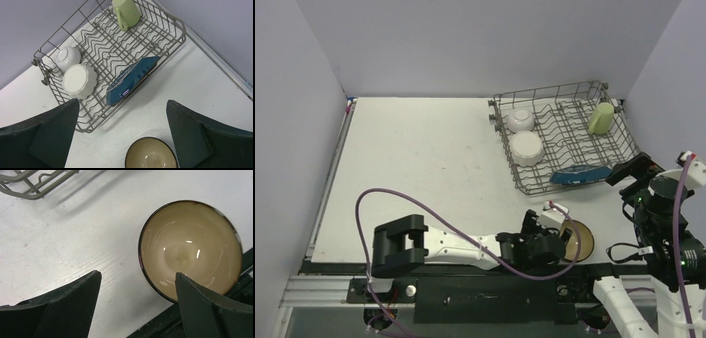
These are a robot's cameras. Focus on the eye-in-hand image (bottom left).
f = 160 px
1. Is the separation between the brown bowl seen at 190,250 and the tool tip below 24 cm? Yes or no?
yes
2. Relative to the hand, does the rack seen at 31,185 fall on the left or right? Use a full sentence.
The lateral correction needed for the rack seen at 31,185 is to the left.
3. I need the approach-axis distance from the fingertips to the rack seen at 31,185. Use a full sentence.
Depth-wise, along the approach, the rack seen at 31,185 lies in front of the fingers by 15.3 cm.
